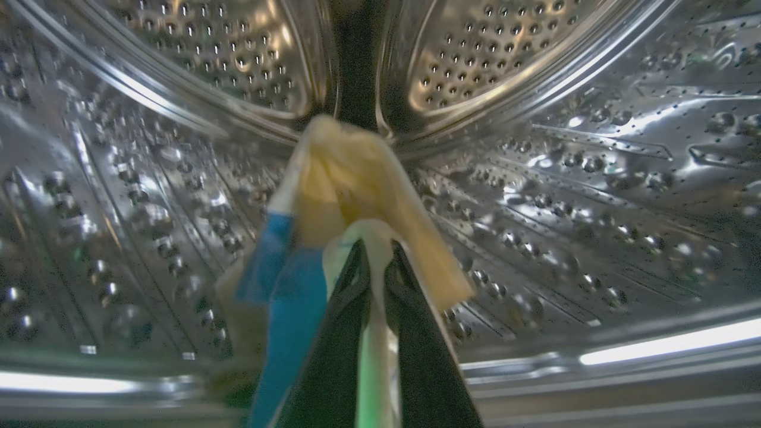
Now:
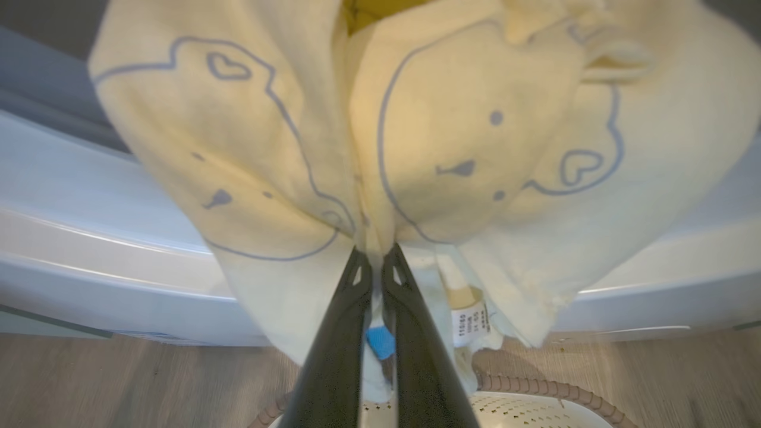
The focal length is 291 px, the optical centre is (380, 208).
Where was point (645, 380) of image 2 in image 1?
out of view
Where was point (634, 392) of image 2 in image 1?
out of view
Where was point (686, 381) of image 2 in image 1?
out of view
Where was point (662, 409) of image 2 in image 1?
out of view
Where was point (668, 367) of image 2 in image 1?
out of view
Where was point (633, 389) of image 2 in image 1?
out of view
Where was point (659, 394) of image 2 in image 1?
out of view
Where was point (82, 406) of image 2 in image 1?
out of view
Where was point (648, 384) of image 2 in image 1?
out of view
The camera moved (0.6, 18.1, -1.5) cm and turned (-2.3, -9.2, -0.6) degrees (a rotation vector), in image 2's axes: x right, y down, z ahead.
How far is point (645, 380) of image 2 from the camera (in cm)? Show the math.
Match in image 1: out of view, so can't triangulate
Depth by eye ~ 32.2 cm
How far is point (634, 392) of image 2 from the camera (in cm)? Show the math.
Match in image 1: out of view, so can't triangulate
Depth by eye ~ 31.7 cm
